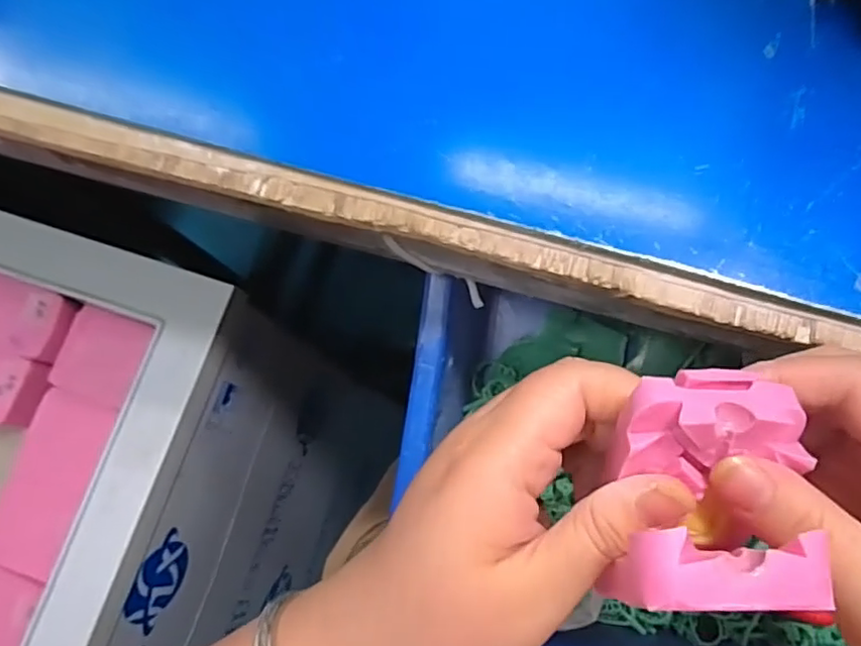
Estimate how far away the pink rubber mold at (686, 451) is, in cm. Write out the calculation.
Opposite edges: (715, 368), (715, 612)
Physical span ≈ 6.0 cm
Span in the image = 612 - 368 = 244 px
Focal length ≈ 610 px
Distance = focal length · physical span / span in the image = 610 · 6.0 / 244 = 15.0 cm
